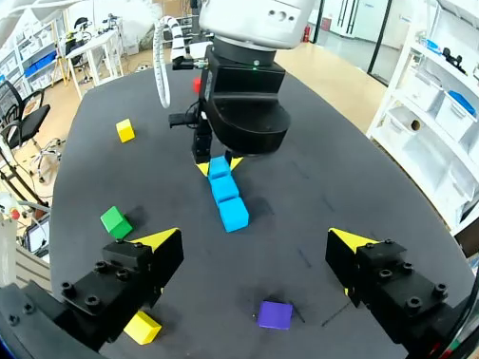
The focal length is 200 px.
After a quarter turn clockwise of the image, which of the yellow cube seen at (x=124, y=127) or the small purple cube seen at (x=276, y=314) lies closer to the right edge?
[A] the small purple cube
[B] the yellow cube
B
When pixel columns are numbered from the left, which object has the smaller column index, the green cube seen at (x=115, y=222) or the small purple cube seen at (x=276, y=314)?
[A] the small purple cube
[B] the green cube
B
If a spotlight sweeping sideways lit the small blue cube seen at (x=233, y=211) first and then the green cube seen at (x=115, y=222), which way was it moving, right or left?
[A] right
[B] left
B
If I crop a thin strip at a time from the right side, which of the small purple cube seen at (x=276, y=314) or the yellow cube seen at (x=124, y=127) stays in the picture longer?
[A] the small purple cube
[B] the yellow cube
B
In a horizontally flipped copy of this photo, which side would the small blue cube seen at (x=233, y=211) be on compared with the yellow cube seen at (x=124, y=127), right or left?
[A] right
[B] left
B
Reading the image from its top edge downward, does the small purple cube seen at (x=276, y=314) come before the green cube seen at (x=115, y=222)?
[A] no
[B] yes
A
